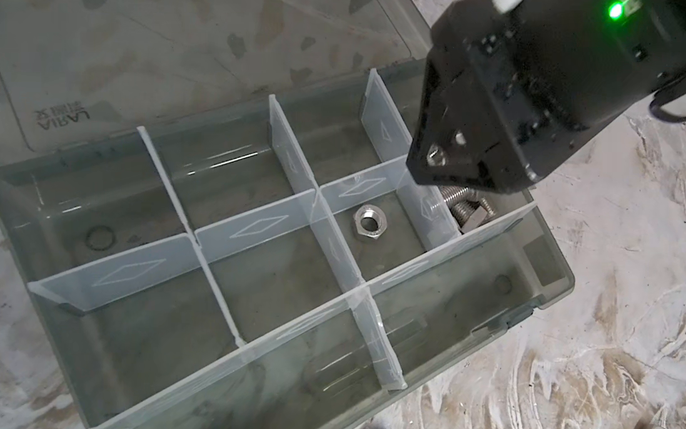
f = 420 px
Ranking point (286, 358) and point (144, 76) by depth, the farther comes out as point (144, 76).
Straight-line distance, point (608, 61) to point (100, 267): two hundred forty-five millimetres.
Point (4, 344) has a depth from the camera of two hundred seventy-five millimetres.
In this image, the depth of point (272, 13) is roughly three hundred ninety-one millimetres.
Between point (608, 61) and point (100, 267), the nearer to the camera turns out to be point (608, 61).
Going straight from point (272, 13) to point (42, 108) covers one hundred seventy-two millimetres.
In camera coordinates, point (42, 108) has a depth of three hundred twelve millimetres.
